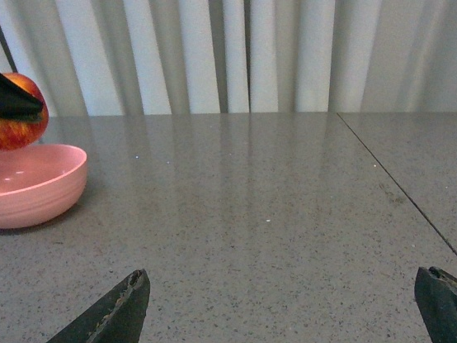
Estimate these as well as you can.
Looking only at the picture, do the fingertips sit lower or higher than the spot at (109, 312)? higher
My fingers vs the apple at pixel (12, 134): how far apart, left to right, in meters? left 0.210 meters
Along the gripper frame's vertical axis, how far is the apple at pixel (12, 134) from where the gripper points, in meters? down 0.020 meters
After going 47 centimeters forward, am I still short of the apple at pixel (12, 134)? no
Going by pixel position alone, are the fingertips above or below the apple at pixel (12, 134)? below
